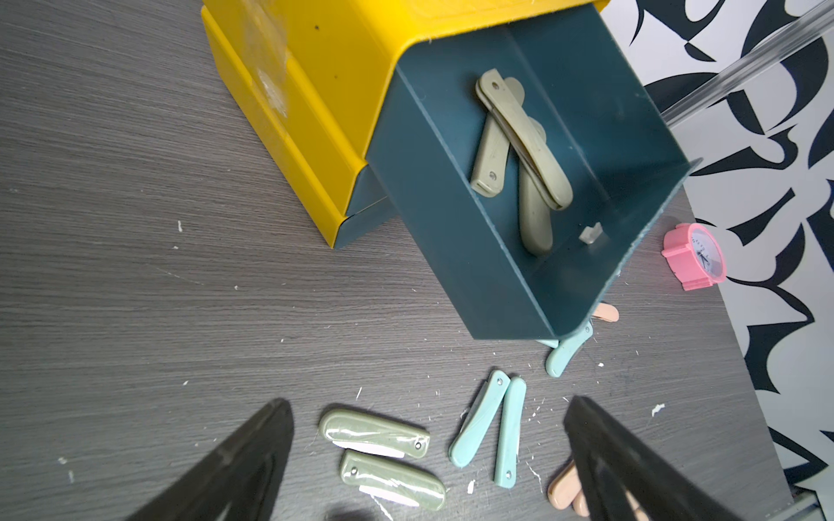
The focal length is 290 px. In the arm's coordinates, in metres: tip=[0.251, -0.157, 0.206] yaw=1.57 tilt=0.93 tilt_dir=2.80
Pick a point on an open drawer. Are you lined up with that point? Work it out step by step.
Open drawer: pixel (433, 235)
Where the gripper would land if it went straight down: (337, 392)
Offset right in the picture: about 0.013 m
Offset up in the picture: about 0.071 m
Picture right, in the arm's axes = (cos(yaw), sin(yaw)) = (cos(1.57), sin(1.57)) = (0.001, 1.000)
Picture up, in the arm's axes = (-sin(yaw), cos(yaw)) = (-1.000, 0.001)
Move = offset right * picture right + offset up * picture up = 0.013 * (0.001, 1.000) + 0.071 * (-1.000, 0.001) = (-0.071, 0.013) m
Target = tip + move = (0.251, -0.157) + (-0.071, 0.013) = (0.180, -0.144) m
Length of the move = sqrt((-0.071)^2 + 0.013^2) = 0.072 m
Lined up (within 0.02 m)? 0.072 >= 0.02, so no
